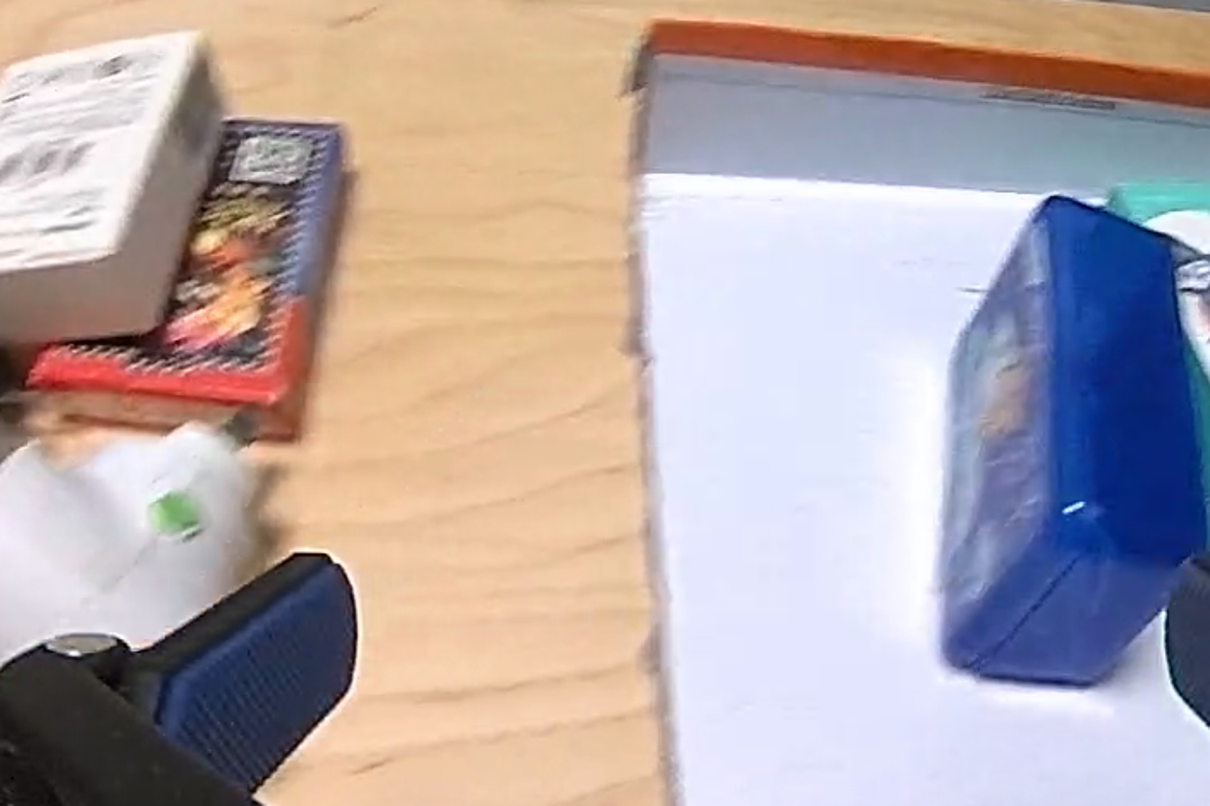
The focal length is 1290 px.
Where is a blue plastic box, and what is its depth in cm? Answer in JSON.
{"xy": [1071, 499], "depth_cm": 22.6}
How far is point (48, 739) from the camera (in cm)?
7.8
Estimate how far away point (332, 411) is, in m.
0.28
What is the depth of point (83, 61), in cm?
28.6
